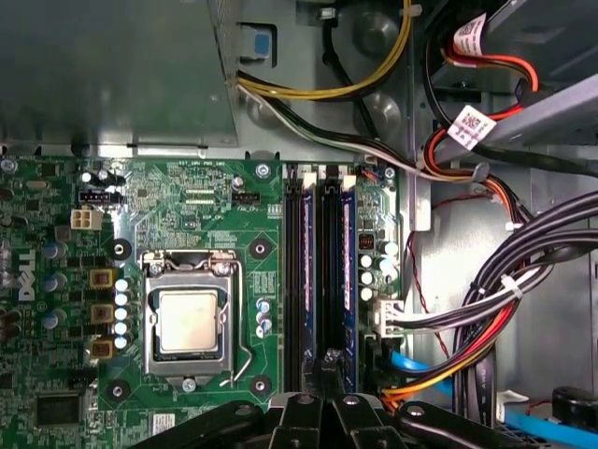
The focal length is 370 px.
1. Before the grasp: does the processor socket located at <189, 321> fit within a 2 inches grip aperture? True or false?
true
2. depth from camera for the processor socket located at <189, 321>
19.4 centimetres
